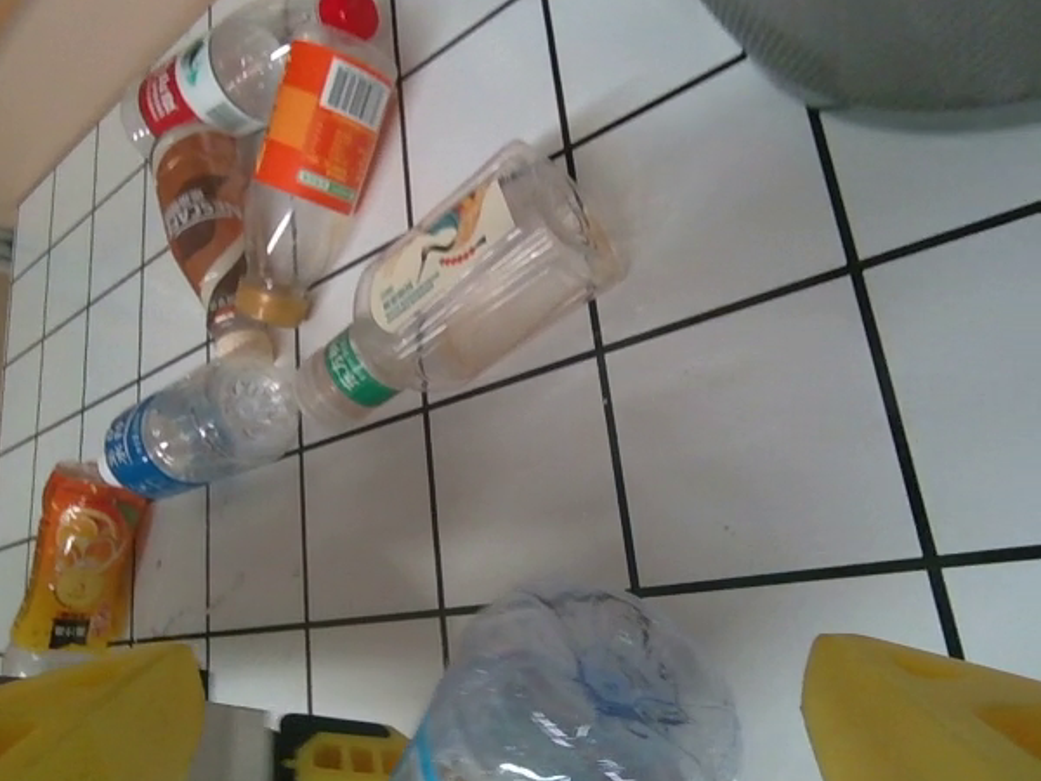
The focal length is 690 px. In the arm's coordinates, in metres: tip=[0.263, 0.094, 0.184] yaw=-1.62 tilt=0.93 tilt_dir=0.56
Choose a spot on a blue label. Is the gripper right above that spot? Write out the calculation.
Blue label: pixel (129, 459)
Going straight down, the gripper lands at: (814, 624)
Error right in the picture ≈ -0.351 m
Error up in the picture ≈ 0.093 m
Picture right, in the arm's axes = (cos(yaw), sin(yaw)) = (cos(-1.62), sin(-1.62)) = (-0.049, -0.999)
Picture up, in the arm's axes = (-sin(yaw), cos(yaw)) = (0.999, -0.049)
Move = error right × picture right + error up × picture up = -0.351 × (-0.049, -0.999) + 0.093 × (0.999, -0.049) = (0.110, 0.346) m
Goal = tip + move = (0.263, 0.094) + (0.110, 0.346) = (0.373, 0.440) m
Length of the move = √(0.110² + 0.346²) = 0.363 m
Lined up (within 0.02 m)? 0.363 ≥ 0.02, so no
